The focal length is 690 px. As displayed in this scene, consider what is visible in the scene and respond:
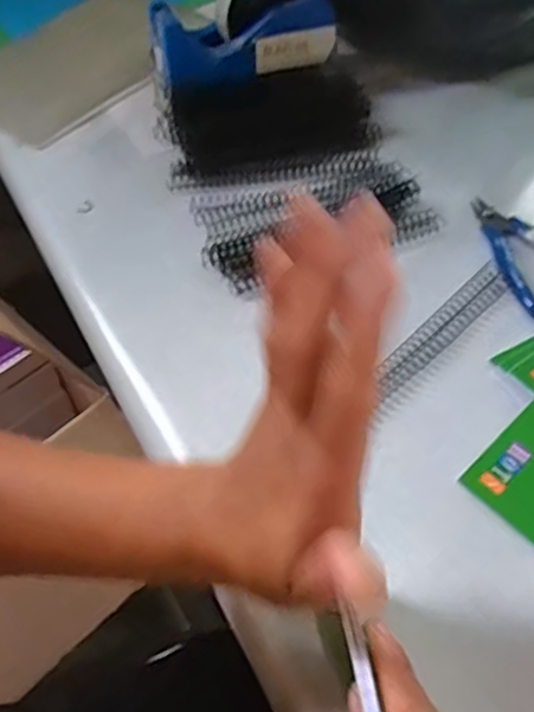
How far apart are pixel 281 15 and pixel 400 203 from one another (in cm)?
20.5

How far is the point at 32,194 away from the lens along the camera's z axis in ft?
1.81

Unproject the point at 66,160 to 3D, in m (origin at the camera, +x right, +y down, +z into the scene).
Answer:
(-0.168, -0.165, 0.583)

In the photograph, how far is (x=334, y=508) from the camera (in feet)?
0.73

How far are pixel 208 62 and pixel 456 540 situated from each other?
17.12 inches

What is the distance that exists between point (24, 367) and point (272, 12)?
378 millimetres

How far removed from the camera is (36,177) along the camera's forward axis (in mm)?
572

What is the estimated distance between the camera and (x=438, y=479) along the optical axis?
387mm

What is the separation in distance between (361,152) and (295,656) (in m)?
0.40

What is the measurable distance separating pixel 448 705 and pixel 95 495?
0.19 metres

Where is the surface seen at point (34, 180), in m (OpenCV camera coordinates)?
(-0.190, -0.144, 0.567)

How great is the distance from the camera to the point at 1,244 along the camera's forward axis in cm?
133.1

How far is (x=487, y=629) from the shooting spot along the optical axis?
13.43 inches

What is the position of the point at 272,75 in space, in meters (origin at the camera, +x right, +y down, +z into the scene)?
(0.005, -0.244, 0.597)

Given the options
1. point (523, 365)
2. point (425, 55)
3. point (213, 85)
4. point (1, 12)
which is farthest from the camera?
point (1, 12)

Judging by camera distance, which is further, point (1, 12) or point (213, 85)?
point (1, 12)

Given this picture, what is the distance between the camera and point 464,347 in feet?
1.45

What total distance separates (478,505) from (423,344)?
112 mm

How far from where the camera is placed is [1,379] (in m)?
0.62

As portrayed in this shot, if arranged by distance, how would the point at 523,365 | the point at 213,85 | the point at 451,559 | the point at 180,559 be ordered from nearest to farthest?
1. the point at 180,559
2. the point at 451,559
3. the point at 523,365
4. the point at 213,85

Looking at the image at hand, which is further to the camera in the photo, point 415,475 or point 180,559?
point 415,475

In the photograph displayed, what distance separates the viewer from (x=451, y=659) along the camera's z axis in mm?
337

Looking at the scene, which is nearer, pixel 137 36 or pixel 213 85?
pixel 213 85
